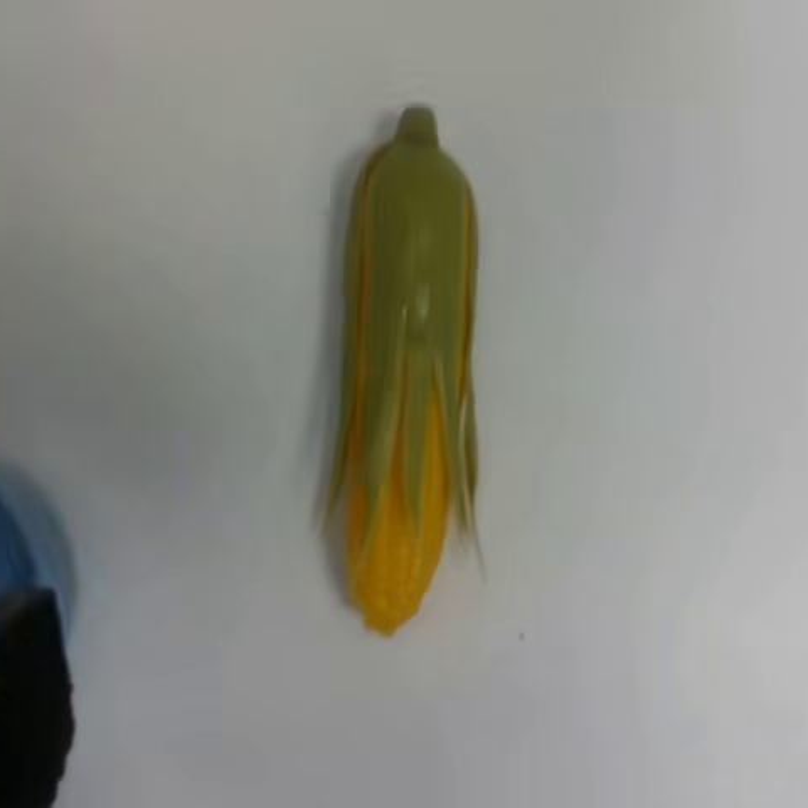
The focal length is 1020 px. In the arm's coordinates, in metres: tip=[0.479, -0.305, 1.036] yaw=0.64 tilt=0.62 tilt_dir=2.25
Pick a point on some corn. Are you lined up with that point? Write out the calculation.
Corn: at (408, 354)
Spot straight below the gripper: (442, 644)
Offset right in the image ≈ -0.012 m
Offset up in the image ≈ 0.103 m
Image right, in the arm's axes = (cos(yaw), sin(yaw)) = (cos(0.64), sin(0.64)) = (0.802, 0.597)
Image up, in the arm's axes = (-sin(yaw), cos(yaw)) = (-0.597, 0.802)
Move = offset right × image right + offset up × image up = -0.012 × (0.802, 0.597) + 0.103 × (-0.597, 0.802) = (-0.071, 0.075) m
Goal = tip + move = (0.479, -0.305) + (-0.071, 0.075) = (0.408, -0.230) m
Length of the move = √((-0.071)² + 0.075²) = 0.103 m
Lined up (within 0.02 m)? 0.103 ≥ 0.02, so no
